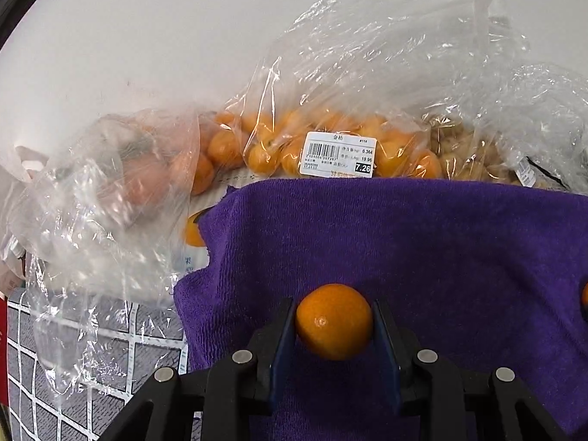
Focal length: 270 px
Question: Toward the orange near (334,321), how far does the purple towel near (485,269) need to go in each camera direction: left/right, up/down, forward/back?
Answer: left by 0.104 meters, down by 0.011 meters, back by 0.060 meters

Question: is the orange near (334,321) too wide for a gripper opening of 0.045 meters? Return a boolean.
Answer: false

